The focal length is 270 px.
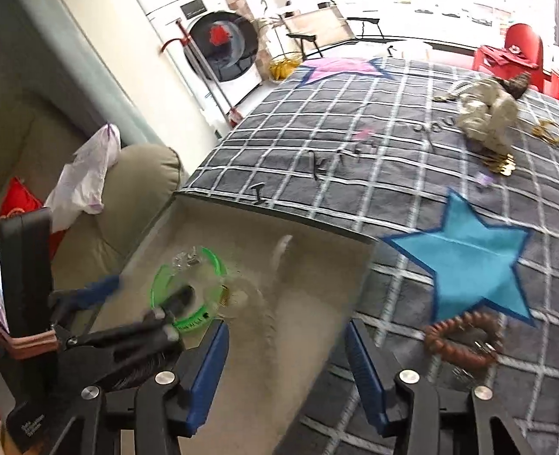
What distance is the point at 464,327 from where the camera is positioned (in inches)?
5.16

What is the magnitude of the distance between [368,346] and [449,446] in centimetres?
10.9

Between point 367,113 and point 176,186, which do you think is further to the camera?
point 176,186

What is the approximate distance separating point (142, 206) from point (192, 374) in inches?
19.17

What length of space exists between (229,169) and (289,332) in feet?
0.681

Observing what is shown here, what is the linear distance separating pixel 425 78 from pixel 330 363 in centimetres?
42.4

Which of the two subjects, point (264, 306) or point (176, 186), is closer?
point (264, 306)

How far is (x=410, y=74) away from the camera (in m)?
0.347

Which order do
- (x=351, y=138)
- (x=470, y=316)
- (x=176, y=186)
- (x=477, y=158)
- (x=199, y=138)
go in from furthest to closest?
(x=199, y=138) > (x=176, y=186) > (x=351, y=138) > (x=477, y=158) > (x=470, y=316)

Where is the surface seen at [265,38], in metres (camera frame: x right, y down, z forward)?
(-0.101, -1.266, 1.449)

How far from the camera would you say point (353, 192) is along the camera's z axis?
0.230 metres

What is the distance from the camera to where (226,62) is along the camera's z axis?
1.429 m

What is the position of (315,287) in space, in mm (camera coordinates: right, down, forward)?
(25, 42, 185)

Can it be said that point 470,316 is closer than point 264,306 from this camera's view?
Yes

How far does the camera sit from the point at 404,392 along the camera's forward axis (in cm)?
6.4

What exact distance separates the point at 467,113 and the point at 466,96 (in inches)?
1.56

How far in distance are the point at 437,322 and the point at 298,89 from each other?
38.8cm

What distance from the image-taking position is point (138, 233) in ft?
1.587

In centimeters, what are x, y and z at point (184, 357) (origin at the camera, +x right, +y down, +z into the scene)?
(-3.5, 4.6, 8.4)

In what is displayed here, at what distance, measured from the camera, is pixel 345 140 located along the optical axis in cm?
27.8

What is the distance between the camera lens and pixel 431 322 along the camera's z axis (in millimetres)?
146

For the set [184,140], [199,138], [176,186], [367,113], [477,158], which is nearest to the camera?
[477,158]

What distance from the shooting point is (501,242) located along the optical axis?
0.157 meters
